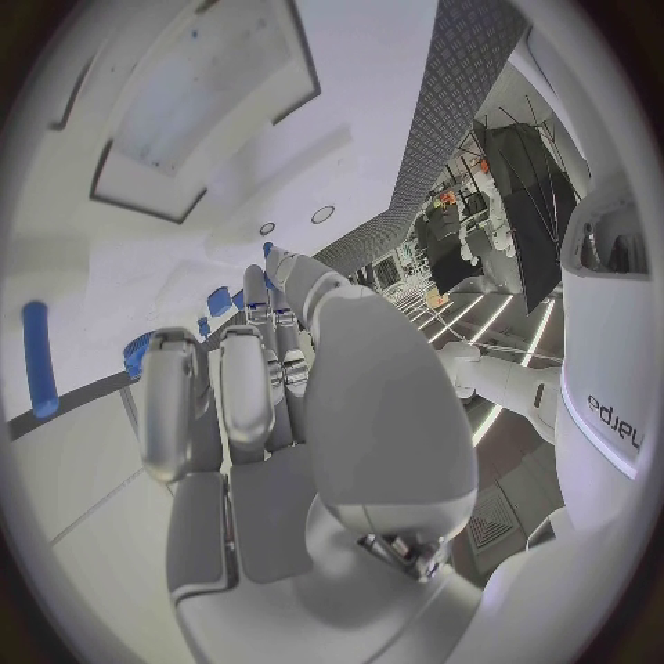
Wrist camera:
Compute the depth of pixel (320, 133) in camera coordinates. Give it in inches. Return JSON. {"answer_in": 2.8}
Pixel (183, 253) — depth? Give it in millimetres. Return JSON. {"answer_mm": 94}
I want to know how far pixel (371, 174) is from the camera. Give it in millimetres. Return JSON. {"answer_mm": 128}
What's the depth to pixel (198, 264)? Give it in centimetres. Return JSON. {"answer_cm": 11.6}
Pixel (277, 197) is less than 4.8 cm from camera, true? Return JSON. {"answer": false}
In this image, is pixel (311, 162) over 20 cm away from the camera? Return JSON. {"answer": false}
